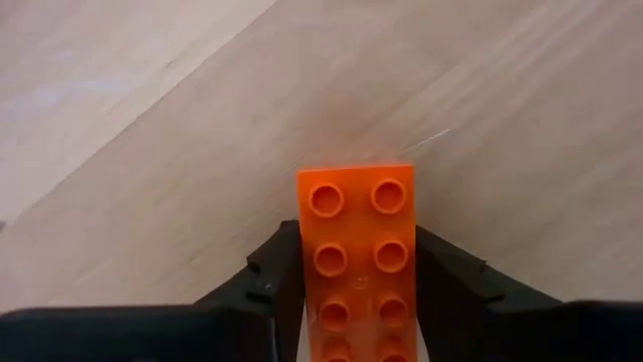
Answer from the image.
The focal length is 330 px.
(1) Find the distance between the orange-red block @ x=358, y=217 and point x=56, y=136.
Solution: Close to 9.2 cm.
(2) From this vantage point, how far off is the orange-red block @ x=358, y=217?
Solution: 8.5 cm.
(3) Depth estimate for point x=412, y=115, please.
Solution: Looks like 9.6 cm.
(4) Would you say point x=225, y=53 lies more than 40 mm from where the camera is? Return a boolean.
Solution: True
